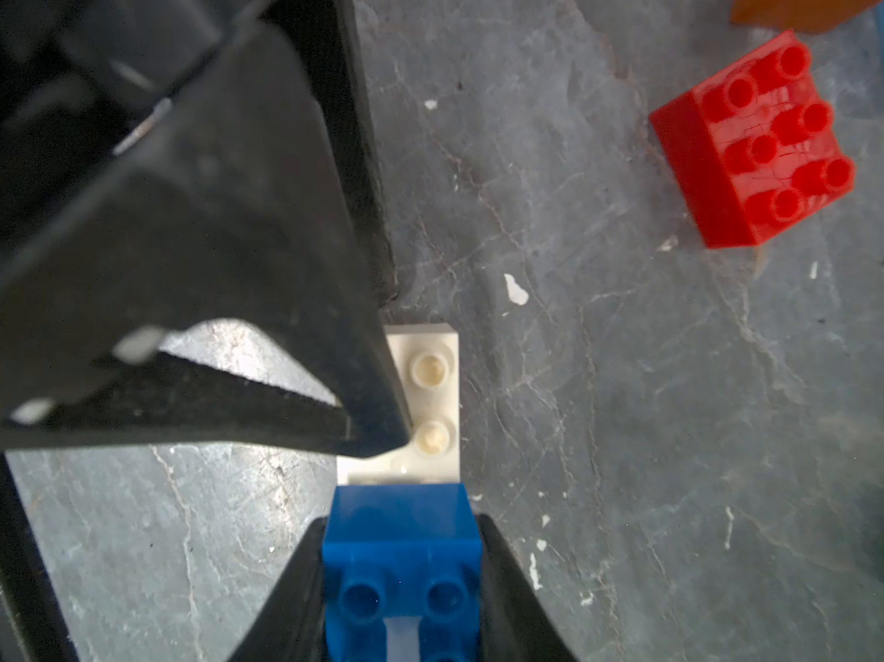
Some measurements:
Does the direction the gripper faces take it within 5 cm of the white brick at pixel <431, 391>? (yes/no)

Yes

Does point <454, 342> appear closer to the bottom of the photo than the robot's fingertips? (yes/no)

No

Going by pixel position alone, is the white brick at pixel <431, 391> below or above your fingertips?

Above

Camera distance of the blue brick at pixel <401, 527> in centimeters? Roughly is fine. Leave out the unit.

8

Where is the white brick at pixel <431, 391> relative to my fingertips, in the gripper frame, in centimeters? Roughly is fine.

right 1, up 3, forward 2

